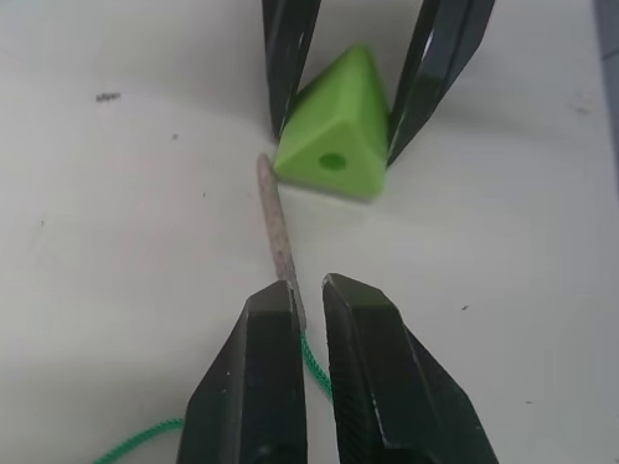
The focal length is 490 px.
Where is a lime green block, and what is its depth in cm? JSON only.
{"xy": [333, 145], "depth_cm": 12.4}
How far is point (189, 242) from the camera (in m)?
0.133
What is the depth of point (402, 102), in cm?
13.2
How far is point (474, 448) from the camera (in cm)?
5.9
